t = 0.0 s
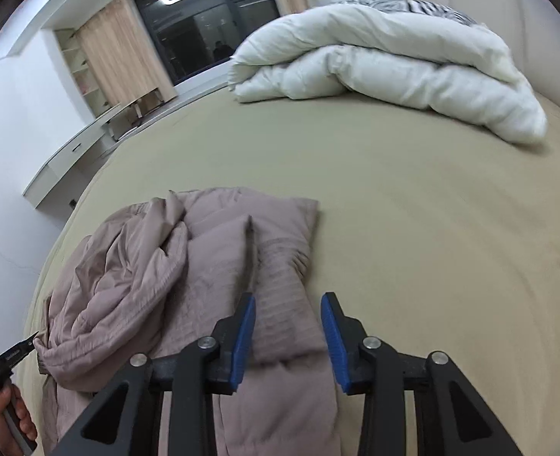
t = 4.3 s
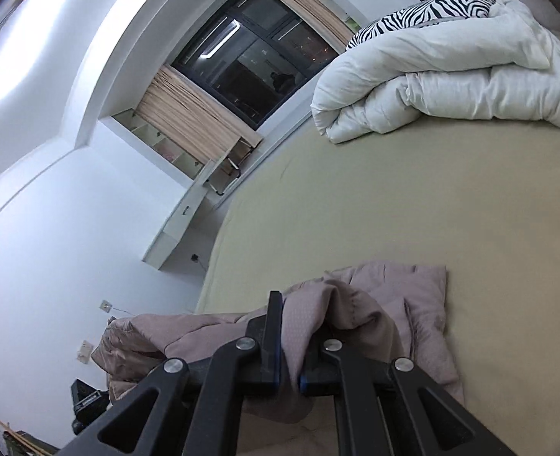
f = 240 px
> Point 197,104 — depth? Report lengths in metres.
2.457
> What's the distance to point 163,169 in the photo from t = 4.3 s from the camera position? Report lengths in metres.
2.256
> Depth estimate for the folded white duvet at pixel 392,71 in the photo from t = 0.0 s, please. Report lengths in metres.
0.383
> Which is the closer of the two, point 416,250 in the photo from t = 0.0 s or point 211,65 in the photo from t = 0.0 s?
point 416,250 in the photo from t = 0.0 s
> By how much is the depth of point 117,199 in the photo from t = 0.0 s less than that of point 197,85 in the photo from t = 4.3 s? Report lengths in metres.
1.895
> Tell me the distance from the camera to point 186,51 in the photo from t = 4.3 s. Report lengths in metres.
2.214
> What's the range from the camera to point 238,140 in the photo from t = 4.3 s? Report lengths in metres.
2.706
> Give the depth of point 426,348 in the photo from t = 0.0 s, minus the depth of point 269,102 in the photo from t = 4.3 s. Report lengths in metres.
-2.621
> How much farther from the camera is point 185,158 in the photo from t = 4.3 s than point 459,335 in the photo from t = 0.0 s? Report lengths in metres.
2.593
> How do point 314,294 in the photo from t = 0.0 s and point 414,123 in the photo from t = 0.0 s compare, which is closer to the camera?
point 314,294 in the photo from t = 0.0 s
